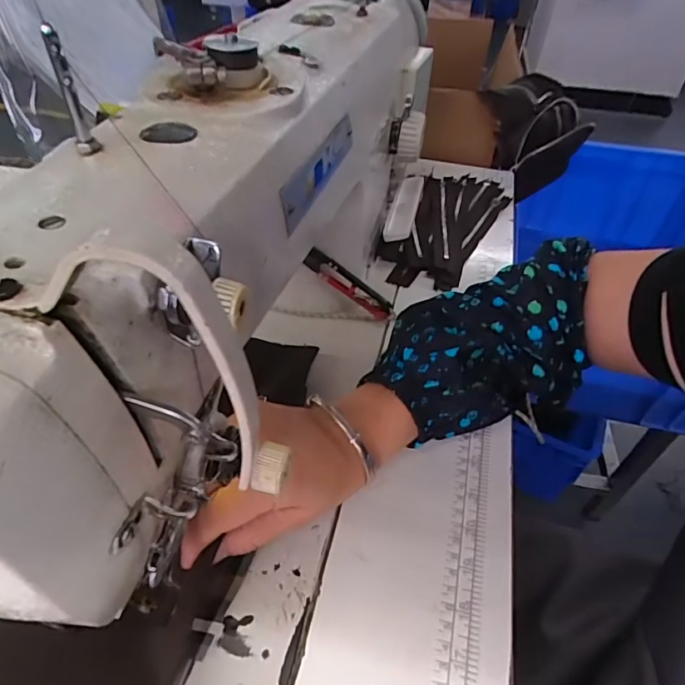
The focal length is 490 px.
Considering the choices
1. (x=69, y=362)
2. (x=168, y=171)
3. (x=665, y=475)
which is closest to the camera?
(x=69, y=362)

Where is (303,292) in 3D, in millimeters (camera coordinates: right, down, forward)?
(-35, -44, 431)

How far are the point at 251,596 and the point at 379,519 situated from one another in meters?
0.091

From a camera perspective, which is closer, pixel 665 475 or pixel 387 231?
pixel 387 231

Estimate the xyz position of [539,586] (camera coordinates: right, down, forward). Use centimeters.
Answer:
(17.6, 21.8, 43.8)

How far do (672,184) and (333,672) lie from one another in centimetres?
102.5

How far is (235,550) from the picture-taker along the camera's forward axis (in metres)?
0.280

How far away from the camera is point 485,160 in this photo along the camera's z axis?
691 mm

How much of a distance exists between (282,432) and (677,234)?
0.956 m

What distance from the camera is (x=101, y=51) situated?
496 mm

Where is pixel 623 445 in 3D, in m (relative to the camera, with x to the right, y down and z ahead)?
(0.551, 0.201, 0.963)

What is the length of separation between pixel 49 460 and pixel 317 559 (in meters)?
0.217

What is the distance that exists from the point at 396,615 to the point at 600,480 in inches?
34.79

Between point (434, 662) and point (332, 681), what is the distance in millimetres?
55

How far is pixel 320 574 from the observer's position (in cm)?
29.5

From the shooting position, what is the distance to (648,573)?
0.461 metres

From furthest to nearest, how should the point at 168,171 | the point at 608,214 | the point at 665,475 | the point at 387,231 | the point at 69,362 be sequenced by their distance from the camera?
1. the point at 665,475
2. the point at 608,214
3. the point at 387,231
4. the point at 168,171
5. the point at 69,362

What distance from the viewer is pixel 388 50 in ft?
1.272

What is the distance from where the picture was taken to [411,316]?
1.209 ft

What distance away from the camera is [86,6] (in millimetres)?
490

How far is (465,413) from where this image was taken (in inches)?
13.01

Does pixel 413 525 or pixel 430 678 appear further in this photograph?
pixel 413 525

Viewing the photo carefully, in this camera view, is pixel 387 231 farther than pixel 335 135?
Yes
